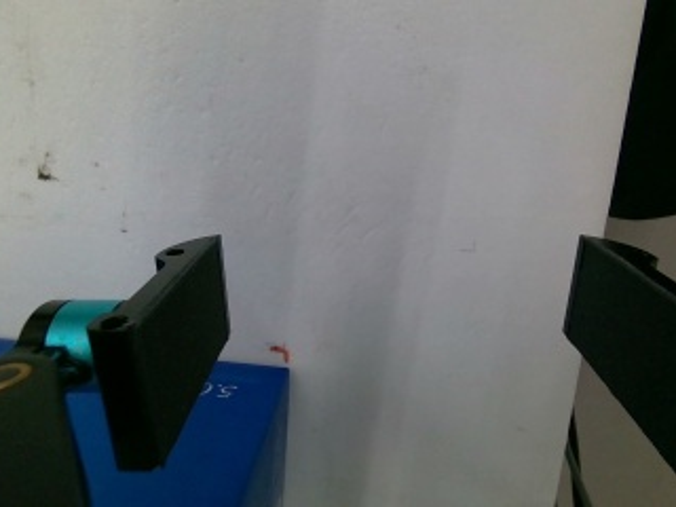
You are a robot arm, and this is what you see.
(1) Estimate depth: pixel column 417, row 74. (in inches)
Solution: 7.6 in
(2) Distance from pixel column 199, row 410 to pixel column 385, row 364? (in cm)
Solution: 8.7 cm
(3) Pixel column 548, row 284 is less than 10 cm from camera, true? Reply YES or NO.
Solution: NO
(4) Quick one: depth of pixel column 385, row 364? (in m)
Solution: 0.222 m
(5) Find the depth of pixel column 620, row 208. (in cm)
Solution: 34.5 cm
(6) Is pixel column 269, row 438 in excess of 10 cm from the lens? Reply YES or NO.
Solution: YES
